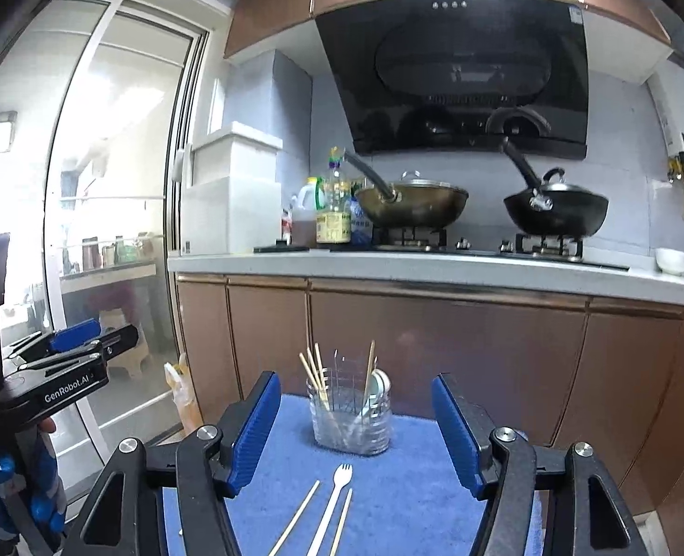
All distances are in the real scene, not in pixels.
> So how far is the spot at pixel (392, 240) from the spot at pixel (170, 391)? Tell me briefly.
roughly 110.1 centimeters
> Which of the two, the spot at pixel (339, 200) or the spot at pixel (302, 472), is further from the camera? Answer in a sentence.
That's the spot at pixel (339, 200).
> Work out which of the spot at pixel (392, 240) and the spot at pixel (170, 391) is closer to the camera. Answer in a sentence.
The spot at pixel (392, 240) sits closer.
> Where along the depth axis is the spot at pixel (170, 471), counting from the camera? Tell me briefly.
Depth: 5.8 centimeters.
